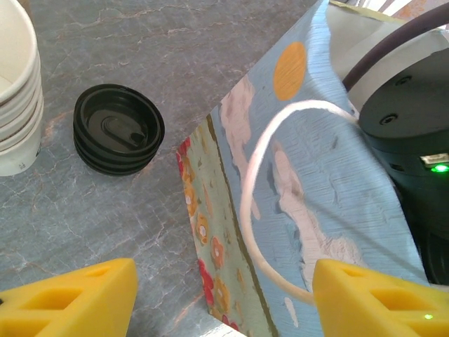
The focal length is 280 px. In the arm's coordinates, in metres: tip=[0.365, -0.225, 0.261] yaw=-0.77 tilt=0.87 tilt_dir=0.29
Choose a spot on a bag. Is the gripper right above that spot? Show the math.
Bag: pixel (325, 200)
Spot straight below the gripper: (115, 257)
Offset right in the picture ≈ 0.073 m
Offset up in the picture ≈ 0.032 m
Picture right, in the arm's axes = (cos(yaw), sin(yaw)) = (cos(-0.77), sin(-0.77)) = (0.718, -0.696)
Picture up, in the arm's axes = (-sin(yaw), cos(yaw)) = (0.696, 0.718)
Move = offset right × picture right + offset up × picture up = 0.073 × (0.718, -0.696) + 0.032 × (0.696, 0.718) = (0.075, -0.028) m
New position = tip + move = (0.365, -0.225) + (0.075, -0.028) = (0.440, -0.253) m
Length of the move = √(0.075² + (-0.028)²) = 0.080 m
Lined up (within 0.02 m)? 0.080 ≥ 0.02, so no
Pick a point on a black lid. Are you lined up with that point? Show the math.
Black lid: pixel (119, 129)
Spot straight below the gripper: (115, 257)
Offset right in the picture ≈ -0.014 m
Offset up in the picture ≈ 0.130 m
Picture right, in the arm's axes = (cos(yaw), sin(yaw)) = (cos(-0.77), sin(-0.77)) = (0.718, -0.696)
Picture up, in the arm's axes = (-sin(yaw), cos(yaw)) = (0.696, 0.718)
Move = offset right × picture right + offset up × picture up = -0.014 × (0.718, -0.696) + 0.130 × (0.696, 0.718) = (0.080, 0.103) m
New position = tip + move = (0.365, -0.225) + (0.080, 0.103) = (0.445, -0.122) m
Length of the move = √(0.080² + 0.103²) = 0.130 m
Lined up (within 0.02 m)? 0.130 ≥ 0.02, so no
